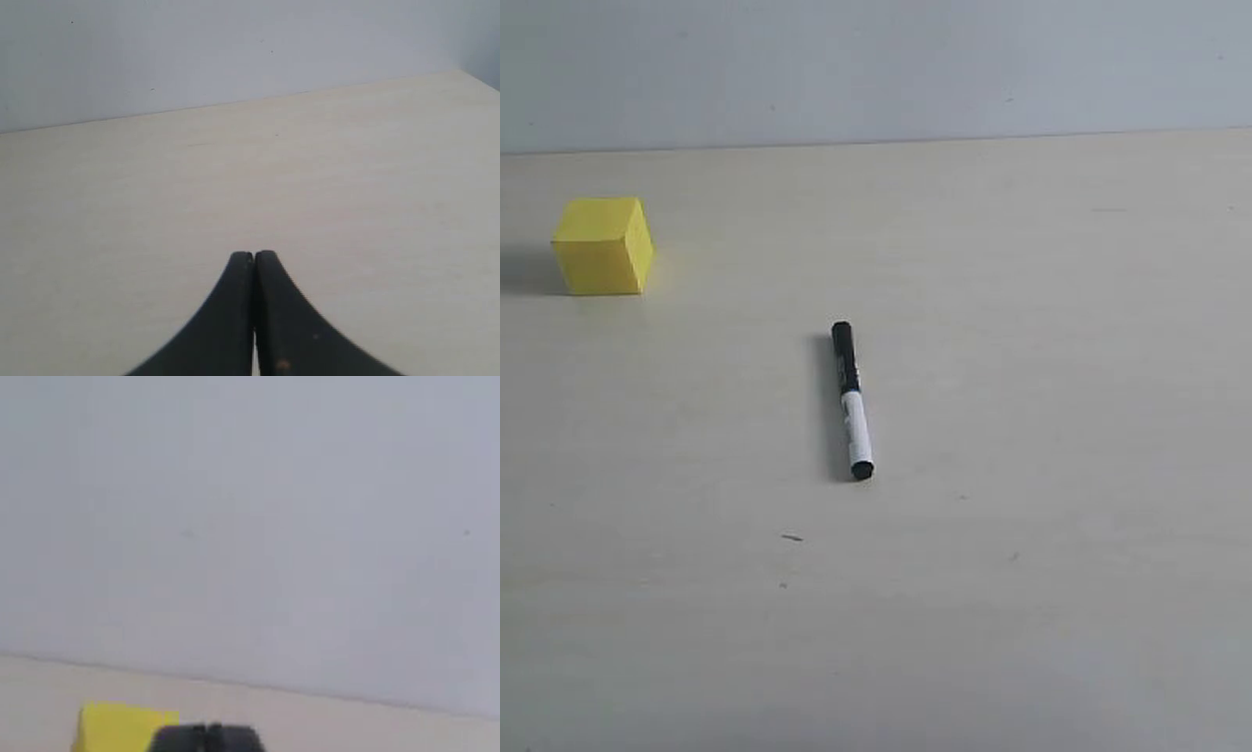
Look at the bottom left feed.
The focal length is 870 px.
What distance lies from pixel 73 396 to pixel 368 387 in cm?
20.8

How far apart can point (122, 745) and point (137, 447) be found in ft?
0.75

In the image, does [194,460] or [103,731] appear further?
[194,460]

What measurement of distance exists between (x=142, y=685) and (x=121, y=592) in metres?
0.08

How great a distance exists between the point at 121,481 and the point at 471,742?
1.129ft

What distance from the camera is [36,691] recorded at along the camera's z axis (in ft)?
2.08

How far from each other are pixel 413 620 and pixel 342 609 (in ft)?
0.20

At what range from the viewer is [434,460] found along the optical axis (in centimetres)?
65.6

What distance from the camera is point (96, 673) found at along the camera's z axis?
0.68 metres

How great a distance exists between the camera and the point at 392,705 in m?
0.73

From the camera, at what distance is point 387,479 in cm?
65.5

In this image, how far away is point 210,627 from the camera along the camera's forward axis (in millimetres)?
682

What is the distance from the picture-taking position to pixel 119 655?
2.231 ft

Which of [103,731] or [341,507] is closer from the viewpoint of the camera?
[103,731]

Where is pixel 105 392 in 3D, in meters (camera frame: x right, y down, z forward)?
(-0.100, -0.118, 0.598)

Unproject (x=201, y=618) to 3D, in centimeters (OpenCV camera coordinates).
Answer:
(-3.8, 4.2, 67.7)

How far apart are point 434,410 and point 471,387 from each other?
29 millimetres

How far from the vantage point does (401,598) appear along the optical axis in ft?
2.28

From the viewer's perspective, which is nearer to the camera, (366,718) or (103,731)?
(103,731)

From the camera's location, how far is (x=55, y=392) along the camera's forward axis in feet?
1.95

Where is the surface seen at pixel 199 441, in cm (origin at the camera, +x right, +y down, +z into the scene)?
(-3.6, -8.8, 62.1)
